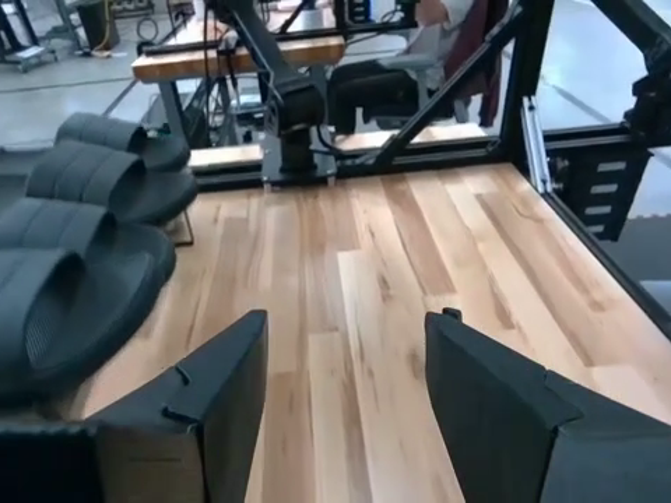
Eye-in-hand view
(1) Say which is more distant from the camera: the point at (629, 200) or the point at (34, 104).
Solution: The point at (34, 104)
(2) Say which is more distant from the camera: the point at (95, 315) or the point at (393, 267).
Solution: The point at (393, 267)
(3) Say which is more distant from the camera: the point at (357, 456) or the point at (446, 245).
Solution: The point at (446, 245)
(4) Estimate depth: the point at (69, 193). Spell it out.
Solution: Thirty-nine centimetres
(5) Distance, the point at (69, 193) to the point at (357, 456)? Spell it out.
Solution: Thirty-four centimetres
